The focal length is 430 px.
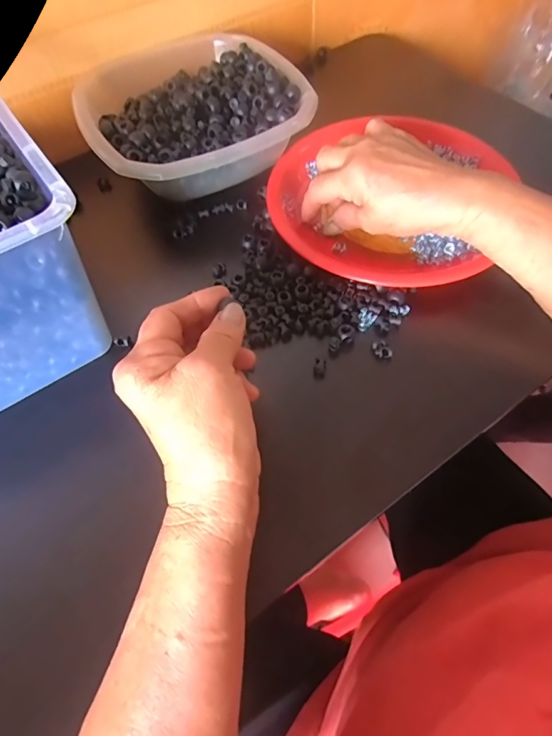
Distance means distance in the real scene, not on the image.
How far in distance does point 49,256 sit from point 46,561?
33.8 centimetres

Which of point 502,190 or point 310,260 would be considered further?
point 310,260

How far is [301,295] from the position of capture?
0.364 m

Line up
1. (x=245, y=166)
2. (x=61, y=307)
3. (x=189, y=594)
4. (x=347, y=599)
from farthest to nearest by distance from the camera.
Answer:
1. (x=347, y=599)
2. (x=245, y=166)
3. (x=61, y=307)
4. (x=189, y=594)

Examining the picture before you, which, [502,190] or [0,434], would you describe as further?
[0,434]

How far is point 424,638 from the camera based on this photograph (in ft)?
0.925

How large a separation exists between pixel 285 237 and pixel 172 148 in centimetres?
12.9

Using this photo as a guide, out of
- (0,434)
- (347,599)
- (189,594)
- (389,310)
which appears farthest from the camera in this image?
(347,599)

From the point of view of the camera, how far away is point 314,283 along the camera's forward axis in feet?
1.207

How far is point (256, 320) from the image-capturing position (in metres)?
0.353

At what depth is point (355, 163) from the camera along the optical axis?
12.75 inches

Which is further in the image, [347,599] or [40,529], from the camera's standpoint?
[347,599]

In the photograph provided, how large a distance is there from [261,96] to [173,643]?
17.10 inches

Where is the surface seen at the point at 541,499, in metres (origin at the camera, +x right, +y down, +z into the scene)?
(0.296, 0.147, 0.477)

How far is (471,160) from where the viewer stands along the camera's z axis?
0.427 meters

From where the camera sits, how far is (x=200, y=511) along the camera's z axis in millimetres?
207

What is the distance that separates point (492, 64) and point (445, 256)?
25.30 inches

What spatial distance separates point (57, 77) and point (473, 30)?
70.3 cm

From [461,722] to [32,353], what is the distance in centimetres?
33.4

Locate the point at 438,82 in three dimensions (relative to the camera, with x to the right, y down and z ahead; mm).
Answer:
(212, -373, 560)

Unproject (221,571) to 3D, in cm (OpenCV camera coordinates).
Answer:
(-2.6, 9.7, 20.5)

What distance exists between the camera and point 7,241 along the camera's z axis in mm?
219

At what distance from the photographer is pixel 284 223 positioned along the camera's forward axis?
0.386 metres
